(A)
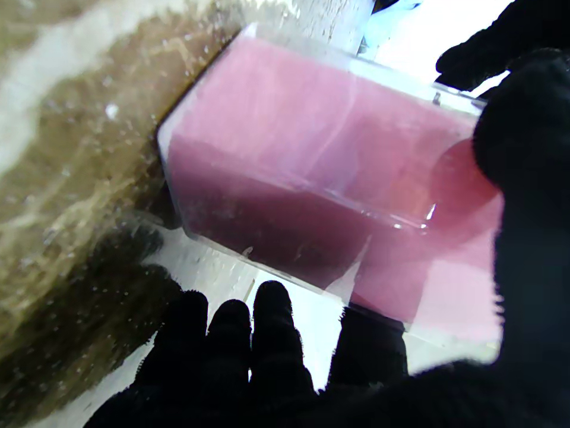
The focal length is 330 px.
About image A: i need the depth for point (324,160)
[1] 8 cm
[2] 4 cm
1
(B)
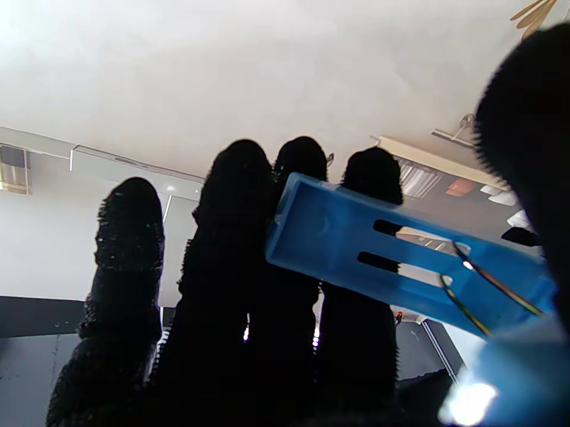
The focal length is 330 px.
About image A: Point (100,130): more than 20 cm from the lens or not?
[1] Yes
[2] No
2
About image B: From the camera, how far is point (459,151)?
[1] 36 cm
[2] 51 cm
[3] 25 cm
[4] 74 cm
4
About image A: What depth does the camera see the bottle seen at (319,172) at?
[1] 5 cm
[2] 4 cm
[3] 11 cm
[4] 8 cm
4
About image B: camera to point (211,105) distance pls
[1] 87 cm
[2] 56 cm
2
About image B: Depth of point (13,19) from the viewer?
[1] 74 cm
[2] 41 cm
2
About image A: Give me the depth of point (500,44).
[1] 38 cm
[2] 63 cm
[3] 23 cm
3
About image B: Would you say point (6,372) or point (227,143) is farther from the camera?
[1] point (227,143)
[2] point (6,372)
2
